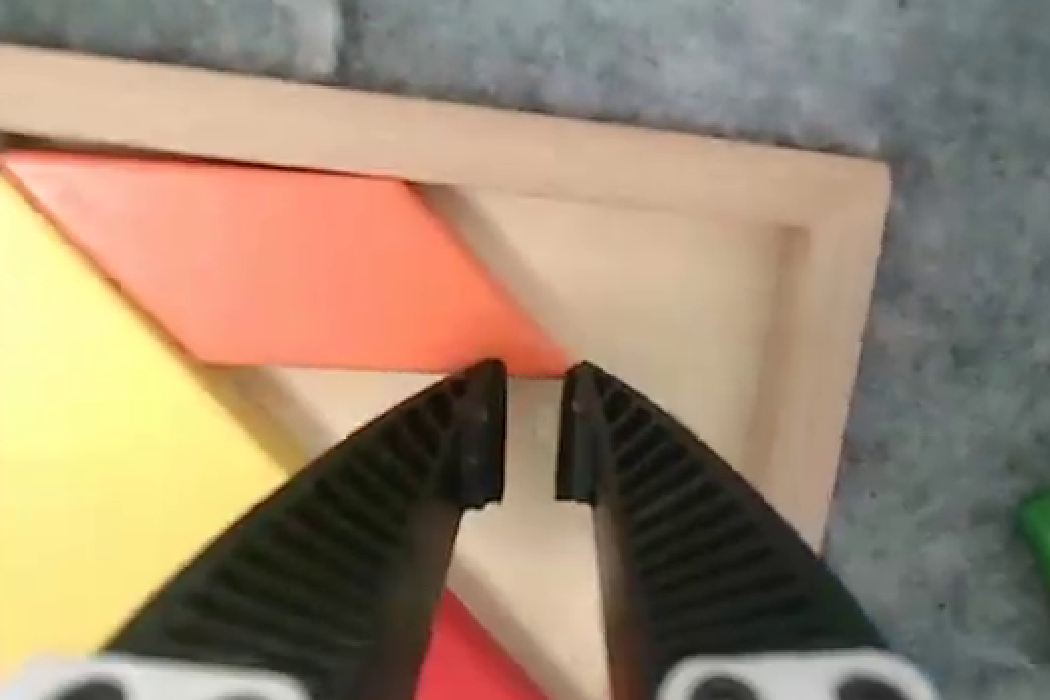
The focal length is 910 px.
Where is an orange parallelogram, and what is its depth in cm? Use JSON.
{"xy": [278, 266], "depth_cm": 12.8}
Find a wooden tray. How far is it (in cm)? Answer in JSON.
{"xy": [499, 145], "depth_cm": 12.4}
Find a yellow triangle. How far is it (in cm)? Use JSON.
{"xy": [97, 447], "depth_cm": 13.0}
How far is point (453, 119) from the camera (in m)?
0.123
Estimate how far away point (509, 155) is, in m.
0.125
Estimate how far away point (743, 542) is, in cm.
9.3
